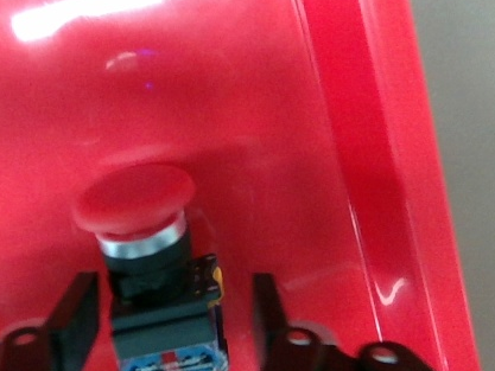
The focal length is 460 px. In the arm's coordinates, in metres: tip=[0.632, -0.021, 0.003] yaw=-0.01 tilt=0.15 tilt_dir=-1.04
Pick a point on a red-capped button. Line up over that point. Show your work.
Red-capped button: at (140, 197)
Spot straight below the gripper: (174, 296)
Error right in the image ~ -0.008 m
Error up in the image ~ 0.043 m
Image right, in the arm's axes = (cos(yaw), sin(yaw)) = (cos(-0.01), sin(-0.01)) = (1.000, -0.010)
Image up, in the arm's axes = (-sin(yaw), cos(yaw)) = (0.010, 1.000)
Move = error right * image right + error up * image up = -0.008 * (1.000, -0.010) + 0.043 * (0.010, 1.000) = (-0.008, 0.043) m
New position = tip + move = (0.632, -0.021) + (-0.008, 0.043) = (0.624, 0.022) m
Length of the move = sqrt((-0.008)**2 + 0.043**2) = 0.044 m
Lined up already (within 0.02 m)? 0.044 >= 0.02, so no
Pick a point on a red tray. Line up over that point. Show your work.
Red tray: at (55, 10)
Spot straight below the gripper: (174, 296)
Error right in the image ~ -0.036 m
Error up in the image ~ 0.101 m
Image right, in the arm's axes = (cos(yaw), sin(yaw)) = (cos(-0.01), sin(-0.01)) = (1.000, -0.010)
Image up, in the arm's axes = (-sin(yaw), cos(yaw)) = (0.010, 1.000)
Move = error right * image right + error up * image up = -0.036 * (1.000, -0.010) + 0.101 * (0.010, 1.000) = (-0.035, 0.101) m
New position = tip + move = (0.632, -0.021) + (-0.035, 0.101) = (0.597, 0.080) m
Length of the move = sqrt((-0.035)**2 + 0.101**2) = 0.107 m
Lined up already (within 0.02 m)? 0.107 >= 0.02, so no
